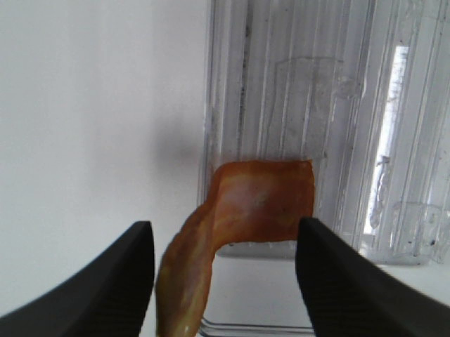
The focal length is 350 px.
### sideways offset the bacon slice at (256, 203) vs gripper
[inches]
0.7 inches right

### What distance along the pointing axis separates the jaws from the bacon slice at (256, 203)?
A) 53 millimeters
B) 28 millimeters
A)

